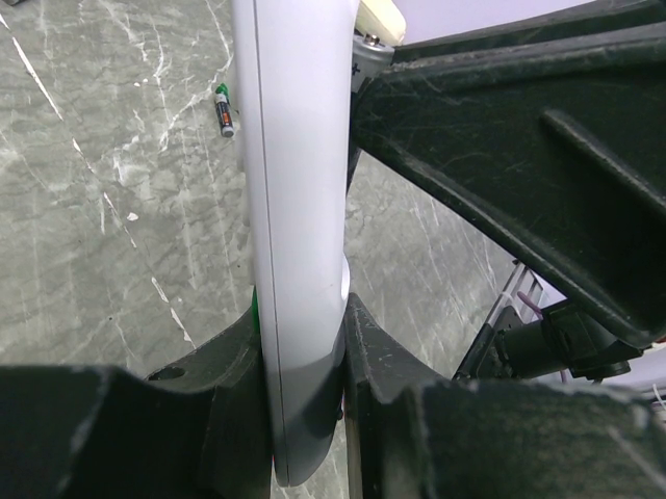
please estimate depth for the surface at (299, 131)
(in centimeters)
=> Roughly 6.4 cm.
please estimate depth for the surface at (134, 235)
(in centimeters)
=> Roughly 25.4 cm.
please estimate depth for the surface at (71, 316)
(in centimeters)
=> Roughly 21.0 cm.
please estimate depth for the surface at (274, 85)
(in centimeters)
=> Roughly 6.0 cm.
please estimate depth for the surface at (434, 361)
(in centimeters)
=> Roughly 41.3 cm.
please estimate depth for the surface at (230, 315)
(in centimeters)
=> Roughly 27.5 cm.
